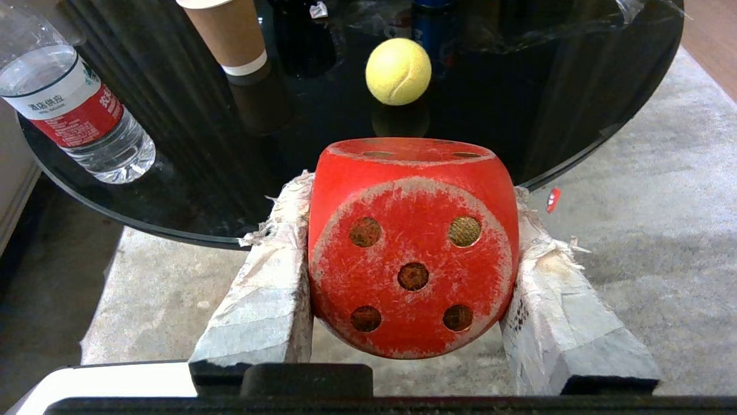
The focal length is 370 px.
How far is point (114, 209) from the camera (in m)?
0.359
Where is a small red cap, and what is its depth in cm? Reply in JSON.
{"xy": [552, 199], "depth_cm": 79.1}
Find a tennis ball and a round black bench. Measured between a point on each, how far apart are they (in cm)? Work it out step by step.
Tennis ball: pixel (398, 71), depth ≈ 34.6 cm
Round black bench: pixel (173, 227), depth ≈ 34.0 cm
Gap across the image ≈ 25.4 cm
Depth gap = 34.6 - 34.0 = 0.6 cm
Straight-line distance = sqrt(gap across the image^2 + depth gap^2) = sqrt(25.4^2 + 0.6^2) = 25.4 cm
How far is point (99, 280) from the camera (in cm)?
81.8
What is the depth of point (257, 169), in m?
0.370
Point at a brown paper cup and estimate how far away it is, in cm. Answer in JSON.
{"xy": [230, 35], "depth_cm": 41.0}
